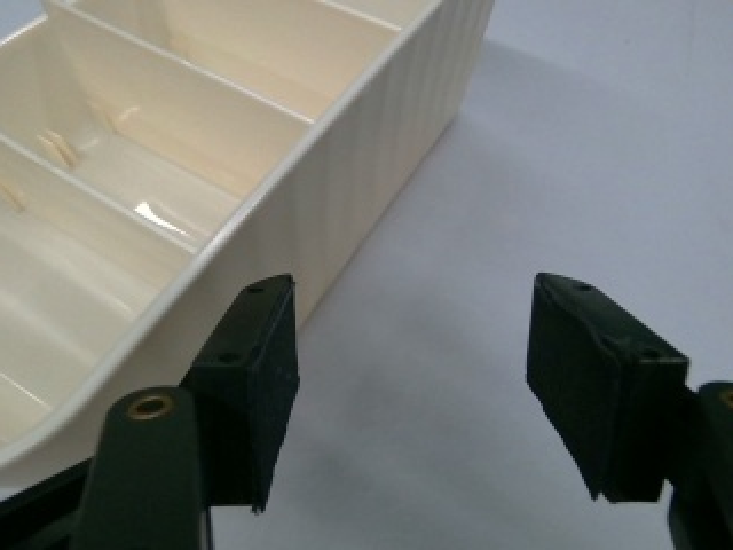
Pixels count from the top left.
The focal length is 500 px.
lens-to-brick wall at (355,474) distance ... brick wall not found
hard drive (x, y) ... hard drive not visible
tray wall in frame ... YES
